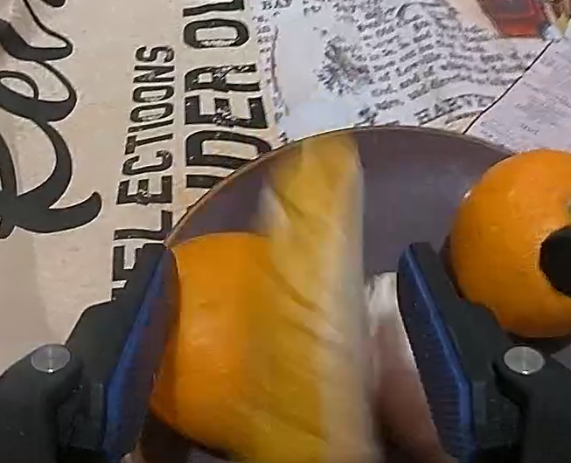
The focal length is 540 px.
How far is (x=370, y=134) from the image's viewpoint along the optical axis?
0.22 metres

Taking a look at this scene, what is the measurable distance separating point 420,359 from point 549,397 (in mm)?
30

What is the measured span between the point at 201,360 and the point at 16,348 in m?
0.08

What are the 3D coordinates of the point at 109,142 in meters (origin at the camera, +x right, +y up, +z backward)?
(-0.085, 0.041, -0.247)

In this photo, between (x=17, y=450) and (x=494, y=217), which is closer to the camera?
(x=17, y=450)

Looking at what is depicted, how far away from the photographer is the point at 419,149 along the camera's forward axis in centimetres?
21.7

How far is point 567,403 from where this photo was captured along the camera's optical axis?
7.0cm

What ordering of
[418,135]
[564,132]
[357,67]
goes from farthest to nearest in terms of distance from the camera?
1. [357,67]
2. [564,132]
3. [418,135]

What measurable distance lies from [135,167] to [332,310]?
14.8 centimetres

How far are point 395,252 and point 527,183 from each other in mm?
58

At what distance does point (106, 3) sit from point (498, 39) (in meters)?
0.25

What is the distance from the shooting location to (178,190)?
8.58 inches

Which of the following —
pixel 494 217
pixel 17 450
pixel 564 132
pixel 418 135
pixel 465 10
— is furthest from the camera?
pixel 465 10

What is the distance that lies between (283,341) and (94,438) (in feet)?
0.17

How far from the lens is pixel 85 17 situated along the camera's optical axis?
0.31 metres

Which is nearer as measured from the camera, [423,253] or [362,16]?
[423,253]

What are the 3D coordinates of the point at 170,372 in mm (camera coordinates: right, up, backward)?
(-28, -35, -128)

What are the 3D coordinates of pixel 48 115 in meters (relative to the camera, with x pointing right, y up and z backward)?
(-0.126, 0.057, -0.260)

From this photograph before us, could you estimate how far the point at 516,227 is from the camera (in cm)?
15.6

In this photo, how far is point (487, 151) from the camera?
0.21 metres

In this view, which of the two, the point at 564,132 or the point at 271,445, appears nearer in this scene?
the point at 271,445

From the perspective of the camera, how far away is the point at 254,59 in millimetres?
299

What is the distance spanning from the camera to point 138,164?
0.23 m
